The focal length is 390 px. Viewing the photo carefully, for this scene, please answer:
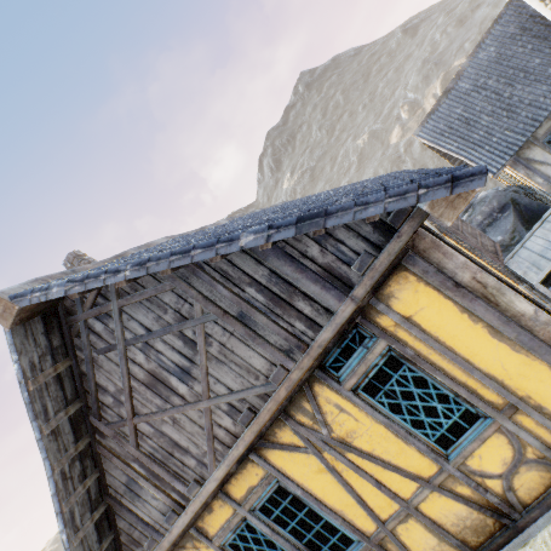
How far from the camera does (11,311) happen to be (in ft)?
13.2

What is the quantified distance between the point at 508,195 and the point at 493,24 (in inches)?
251

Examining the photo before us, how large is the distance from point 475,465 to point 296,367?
2242 mm

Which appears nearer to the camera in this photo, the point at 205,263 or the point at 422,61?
the point at 205,263

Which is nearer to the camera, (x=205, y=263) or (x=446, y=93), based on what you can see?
(x=205, y=263)

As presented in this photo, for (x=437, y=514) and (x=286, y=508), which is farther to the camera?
(x=286, y=508)

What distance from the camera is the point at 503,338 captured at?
383 centimetres

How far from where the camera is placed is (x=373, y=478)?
4560mm

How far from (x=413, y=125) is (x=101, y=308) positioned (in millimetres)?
62939

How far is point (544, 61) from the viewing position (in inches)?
485

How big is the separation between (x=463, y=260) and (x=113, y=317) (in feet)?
12.7

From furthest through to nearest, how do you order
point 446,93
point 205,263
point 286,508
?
1. point 446,93
2. point 286,508
3. point 205,263

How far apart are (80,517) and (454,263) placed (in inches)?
207

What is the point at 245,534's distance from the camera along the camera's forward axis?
5281mm

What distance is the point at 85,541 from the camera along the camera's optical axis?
4975mm

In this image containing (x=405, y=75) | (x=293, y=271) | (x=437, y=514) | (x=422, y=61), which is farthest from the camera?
(x=405, y=75)

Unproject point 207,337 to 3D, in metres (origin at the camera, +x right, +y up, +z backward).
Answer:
(-0.74, -0.67, -4.36)

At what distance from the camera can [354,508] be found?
476 cm

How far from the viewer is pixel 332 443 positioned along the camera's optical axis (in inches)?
180

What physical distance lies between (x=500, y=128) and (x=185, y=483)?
46.6 feet

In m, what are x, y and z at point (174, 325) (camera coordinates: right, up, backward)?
(-1.11, -0.54, -4.39)

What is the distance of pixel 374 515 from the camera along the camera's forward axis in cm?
469

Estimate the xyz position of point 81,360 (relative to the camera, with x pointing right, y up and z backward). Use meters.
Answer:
(-2.36, -1.02, -4.87)
